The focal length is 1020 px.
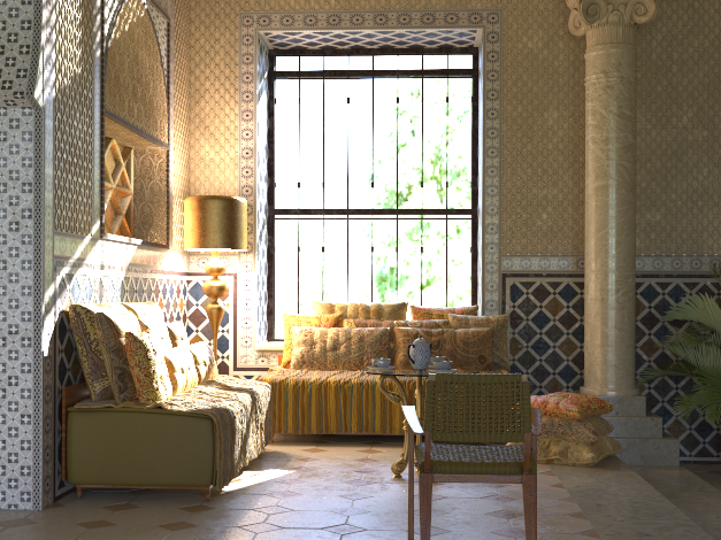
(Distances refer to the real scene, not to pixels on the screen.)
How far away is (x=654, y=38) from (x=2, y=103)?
805 cm

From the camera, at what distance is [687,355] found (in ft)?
36.3

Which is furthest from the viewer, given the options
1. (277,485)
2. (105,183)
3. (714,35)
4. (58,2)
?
(714,35)

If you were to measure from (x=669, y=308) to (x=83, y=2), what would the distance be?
7657mm

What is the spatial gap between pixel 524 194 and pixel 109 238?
5.37 metres

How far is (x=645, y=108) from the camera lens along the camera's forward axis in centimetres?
1251

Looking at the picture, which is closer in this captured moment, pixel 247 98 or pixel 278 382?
pixel 278 382

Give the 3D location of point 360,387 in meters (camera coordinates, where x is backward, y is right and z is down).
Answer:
(-11.31, 0.00, 1.31)

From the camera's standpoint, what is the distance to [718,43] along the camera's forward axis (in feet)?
40.9

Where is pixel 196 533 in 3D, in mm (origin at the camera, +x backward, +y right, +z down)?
(-7071, -1150, 1846)

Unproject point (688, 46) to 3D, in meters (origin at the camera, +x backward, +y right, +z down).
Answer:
(-12.48, 3.99, -2.72)

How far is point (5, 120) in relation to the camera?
786 centimetres

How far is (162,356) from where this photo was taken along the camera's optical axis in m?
8.65

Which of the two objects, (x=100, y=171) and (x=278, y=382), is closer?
(x=100, y=171)

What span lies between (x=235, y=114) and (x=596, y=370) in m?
5.41

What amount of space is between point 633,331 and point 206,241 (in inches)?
196

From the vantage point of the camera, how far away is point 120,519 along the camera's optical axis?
750 cm

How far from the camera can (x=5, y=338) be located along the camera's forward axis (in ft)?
25.6

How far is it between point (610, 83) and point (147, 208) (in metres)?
5.42

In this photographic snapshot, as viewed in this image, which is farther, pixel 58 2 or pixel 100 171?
pixel 100 171

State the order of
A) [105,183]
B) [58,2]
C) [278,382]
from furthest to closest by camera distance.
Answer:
[278,382], [105,183], [58,2]

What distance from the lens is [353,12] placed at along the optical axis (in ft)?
41.8

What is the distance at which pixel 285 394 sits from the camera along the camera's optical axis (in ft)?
37.3
